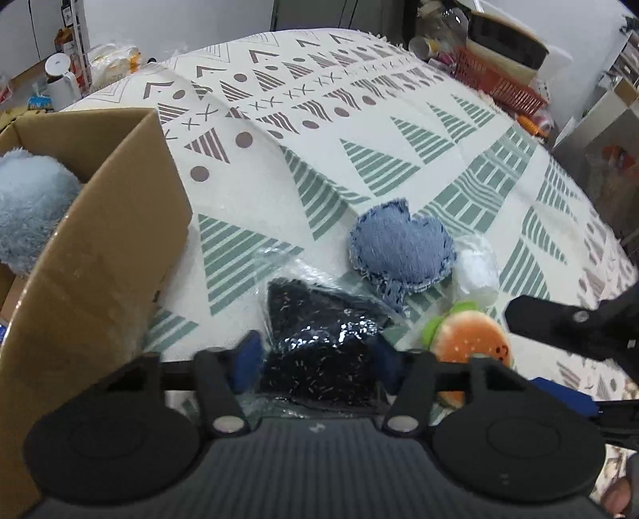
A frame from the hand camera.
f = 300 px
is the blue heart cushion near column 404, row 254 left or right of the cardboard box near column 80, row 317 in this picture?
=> right
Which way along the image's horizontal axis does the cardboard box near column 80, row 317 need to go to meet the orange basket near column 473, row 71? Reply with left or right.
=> right
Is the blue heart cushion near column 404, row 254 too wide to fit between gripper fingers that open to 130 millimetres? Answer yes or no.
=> No.
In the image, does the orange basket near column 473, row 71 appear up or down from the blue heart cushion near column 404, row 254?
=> up
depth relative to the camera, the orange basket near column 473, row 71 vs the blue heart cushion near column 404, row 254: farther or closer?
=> farther
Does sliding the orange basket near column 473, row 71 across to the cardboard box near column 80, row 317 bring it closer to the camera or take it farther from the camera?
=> closer
